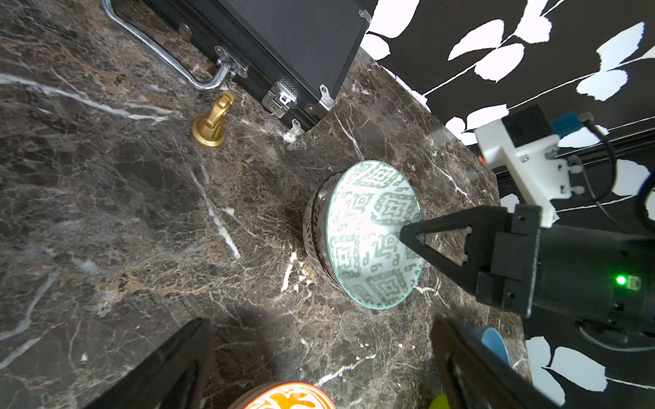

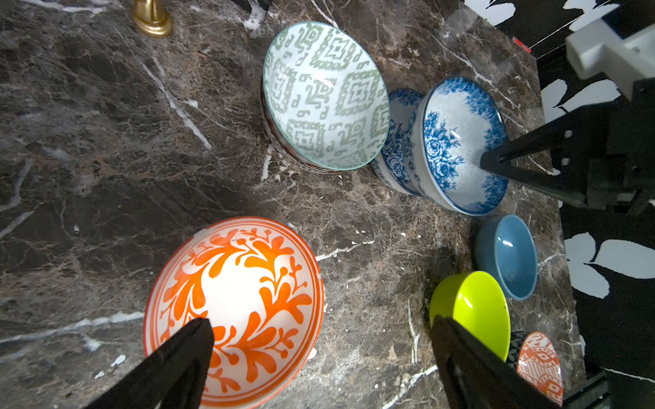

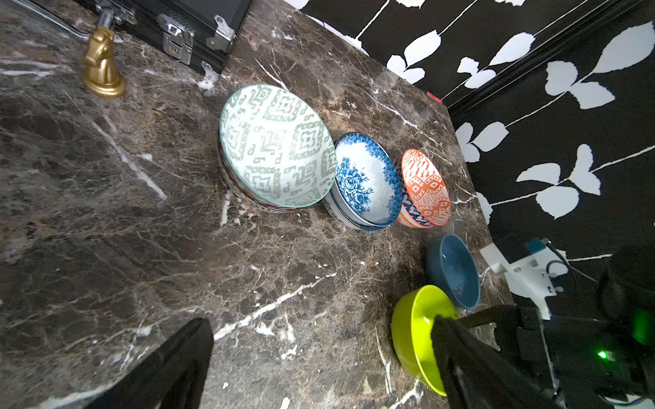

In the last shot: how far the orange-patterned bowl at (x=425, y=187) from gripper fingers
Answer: roughly 33.0 cm
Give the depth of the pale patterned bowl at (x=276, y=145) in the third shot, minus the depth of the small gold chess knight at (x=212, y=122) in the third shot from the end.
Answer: 7.8 cm
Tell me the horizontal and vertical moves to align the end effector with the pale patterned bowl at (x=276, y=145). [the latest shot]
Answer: 5.0 cm left, 2.1 cm up
